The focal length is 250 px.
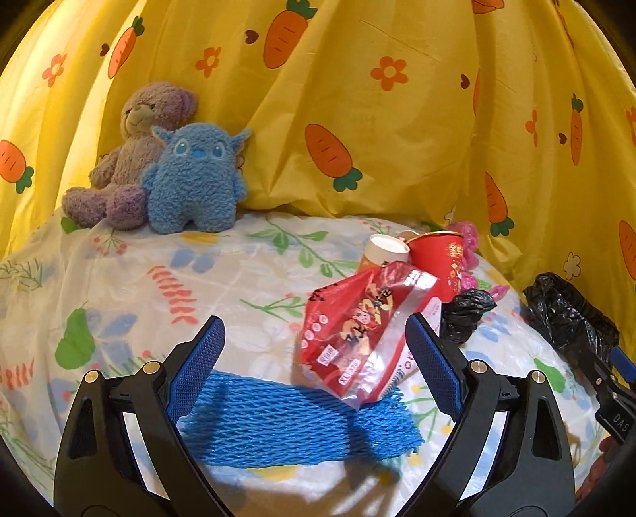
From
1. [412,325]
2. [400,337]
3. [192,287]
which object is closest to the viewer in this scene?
[412,325]

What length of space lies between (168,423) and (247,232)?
0.380m

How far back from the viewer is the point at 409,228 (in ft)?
1.697

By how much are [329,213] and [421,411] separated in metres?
0.440

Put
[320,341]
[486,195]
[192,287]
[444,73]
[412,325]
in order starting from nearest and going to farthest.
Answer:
[412,325], [320,341], [192,287], [444,73], [486,195]

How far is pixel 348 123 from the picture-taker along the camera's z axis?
1.482ft

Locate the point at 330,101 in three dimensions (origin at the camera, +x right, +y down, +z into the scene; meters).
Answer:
(0.033, -0.311, 0.427)

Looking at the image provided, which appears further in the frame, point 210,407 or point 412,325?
point 210,407

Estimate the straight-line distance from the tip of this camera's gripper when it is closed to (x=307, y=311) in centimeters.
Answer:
6.1

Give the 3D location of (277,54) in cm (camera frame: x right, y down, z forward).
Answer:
(-7.5, -39.7, 36.0)

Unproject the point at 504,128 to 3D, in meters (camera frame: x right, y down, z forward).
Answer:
(0.420, -0.276, 0.357)

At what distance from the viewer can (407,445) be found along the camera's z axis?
0.128 m

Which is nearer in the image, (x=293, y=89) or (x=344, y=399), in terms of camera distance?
(x=344, y=399)

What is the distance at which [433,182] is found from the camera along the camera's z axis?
45.5 cm

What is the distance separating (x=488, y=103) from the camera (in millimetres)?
367

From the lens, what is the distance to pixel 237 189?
1.366ft

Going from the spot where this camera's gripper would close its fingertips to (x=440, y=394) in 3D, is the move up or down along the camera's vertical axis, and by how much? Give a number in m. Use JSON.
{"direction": "down", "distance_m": 0.018}

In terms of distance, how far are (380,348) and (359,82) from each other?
0.491 meters

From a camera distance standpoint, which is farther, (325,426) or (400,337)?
(400,337)

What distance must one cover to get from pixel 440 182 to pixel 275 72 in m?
0.416

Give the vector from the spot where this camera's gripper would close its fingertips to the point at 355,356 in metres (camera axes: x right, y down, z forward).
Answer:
(0.032, 0.044, 0.041)

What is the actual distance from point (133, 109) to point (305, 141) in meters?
0.389

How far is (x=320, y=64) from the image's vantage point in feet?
1.225

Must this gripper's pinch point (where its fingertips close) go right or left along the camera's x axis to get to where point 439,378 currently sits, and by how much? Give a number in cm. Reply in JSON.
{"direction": "right", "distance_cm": 4.7}

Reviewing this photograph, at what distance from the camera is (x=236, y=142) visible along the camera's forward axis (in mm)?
393

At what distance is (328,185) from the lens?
20.33 inches
